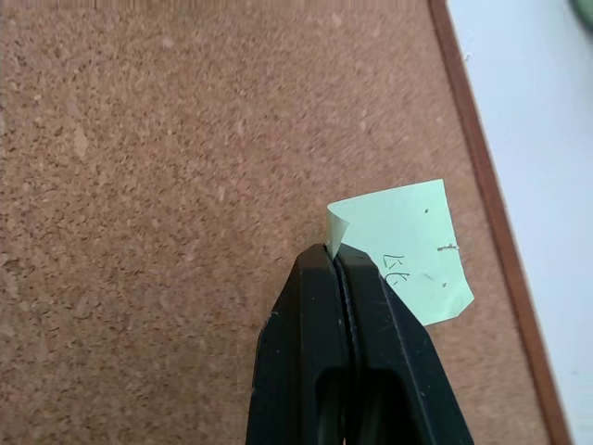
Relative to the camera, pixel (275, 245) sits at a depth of 124mm.
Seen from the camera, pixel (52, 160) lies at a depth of 95mm.
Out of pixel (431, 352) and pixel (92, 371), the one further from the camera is pixel (92, 371).
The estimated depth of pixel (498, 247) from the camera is 197mm.
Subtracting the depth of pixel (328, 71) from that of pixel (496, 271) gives 31mm.
